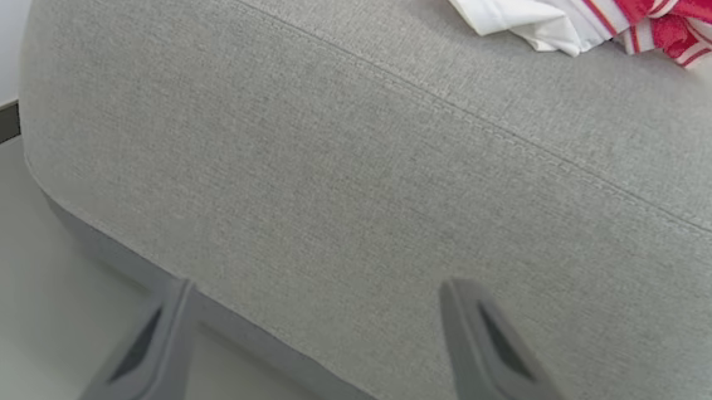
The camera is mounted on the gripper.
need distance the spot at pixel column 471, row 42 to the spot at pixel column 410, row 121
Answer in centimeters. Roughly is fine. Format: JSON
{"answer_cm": 6}
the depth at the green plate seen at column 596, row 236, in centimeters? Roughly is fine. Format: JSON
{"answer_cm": null}
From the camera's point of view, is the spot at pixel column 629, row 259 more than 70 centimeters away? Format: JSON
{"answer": false}
